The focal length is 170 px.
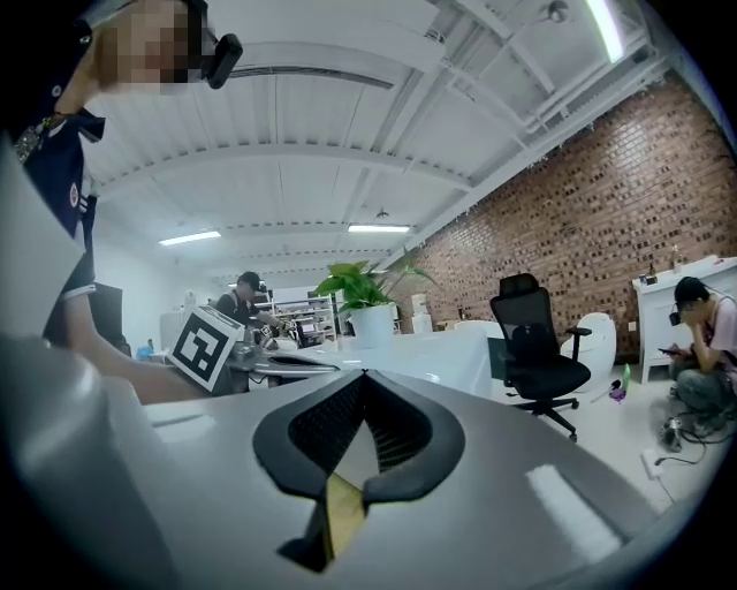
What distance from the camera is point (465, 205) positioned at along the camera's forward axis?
2.513 meters

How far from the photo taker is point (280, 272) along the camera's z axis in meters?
4.276

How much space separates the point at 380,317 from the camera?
34.0 centimetres

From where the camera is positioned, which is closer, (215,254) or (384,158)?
(384,158)

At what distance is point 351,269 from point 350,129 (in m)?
1.982

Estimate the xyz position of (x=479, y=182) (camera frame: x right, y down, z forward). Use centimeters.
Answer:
(176.3, -172.6, 222.0)

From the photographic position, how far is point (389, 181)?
2.353m

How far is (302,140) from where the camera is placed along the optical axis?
4.813 ft

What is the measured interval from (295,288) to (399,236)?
297.0 centimetres

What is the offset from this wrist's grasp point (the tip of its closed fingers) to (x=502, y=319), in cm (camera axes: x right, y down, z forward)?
(108.3, 17.4, 108.0)

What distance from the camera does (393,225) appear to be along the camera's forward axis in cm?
298.8

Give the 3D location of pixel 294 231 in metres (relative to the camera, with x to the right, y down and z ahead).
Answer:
(-1.424, -1.162, 3.103)

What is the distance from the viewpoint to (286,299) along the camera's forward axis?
4.287 m

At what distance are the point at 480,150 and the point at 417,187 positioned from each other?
43.43 inches

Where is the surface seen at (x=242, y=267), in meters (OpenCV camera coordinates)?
(-3.181, -0.595, 3.828)

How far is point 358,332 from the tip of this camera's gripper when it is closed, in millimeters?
249

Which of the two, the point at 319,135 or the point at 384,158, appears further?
the point at 384,158

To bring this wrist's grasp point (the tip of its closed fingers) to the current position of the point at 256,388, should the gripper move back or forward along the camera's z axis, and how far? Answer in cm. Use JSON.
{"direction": "forward", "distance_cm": 5.4}

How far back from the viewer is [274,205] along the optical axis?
244.1 centimetres

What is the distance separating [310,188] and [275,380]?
2.730 metres

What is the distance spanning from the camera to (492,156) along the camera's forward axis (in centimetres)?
180.7

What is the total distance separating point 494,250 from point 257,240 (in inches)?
170.17

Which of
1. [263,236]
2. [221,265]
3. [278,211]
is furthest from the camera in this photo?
[221,265]

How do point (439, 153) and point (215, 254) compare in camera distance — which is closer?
point (439, 153)

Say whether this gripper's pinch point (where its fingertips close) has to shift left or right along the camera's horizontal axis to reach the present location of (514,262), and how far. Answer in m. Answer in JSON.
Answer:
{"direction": "right", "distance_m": 1.955}

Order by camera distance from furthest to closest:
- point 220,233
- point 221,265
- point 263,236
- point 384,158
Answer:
1. point 221,265
2. point 263,236
3. point 220,233
4. point 384,158

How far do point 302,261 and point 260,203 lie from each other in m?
2.070
